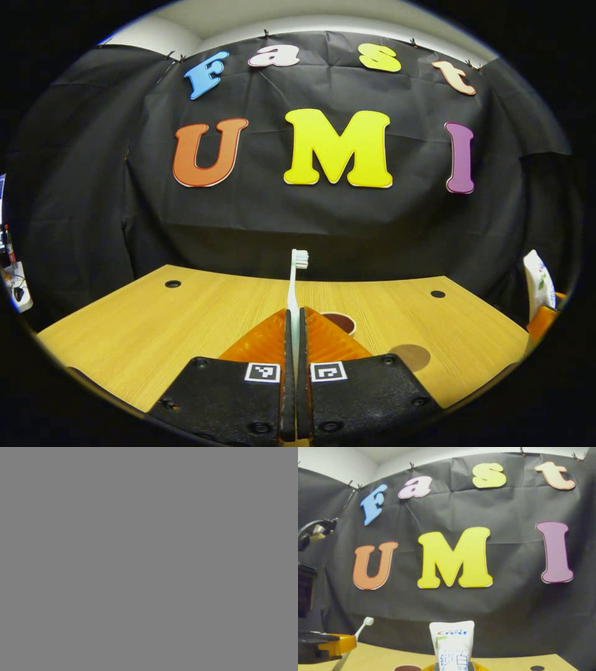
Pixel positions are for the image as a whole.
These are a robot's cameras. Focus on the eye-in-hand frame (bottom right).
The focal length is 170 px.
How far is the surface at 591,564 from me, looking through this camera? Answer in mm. About 519 mm from the camera.
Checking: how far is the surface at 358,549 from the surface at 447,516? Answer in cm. Approximately 68.1 cm.
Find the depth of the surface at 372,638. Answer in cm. About 78.2 cm.
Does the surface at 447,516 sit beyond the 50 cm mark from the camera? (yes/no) Yes
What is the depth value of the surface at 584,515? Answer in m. Around 0.578 m.
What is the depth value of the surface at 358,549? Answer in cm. 110.5 cm.
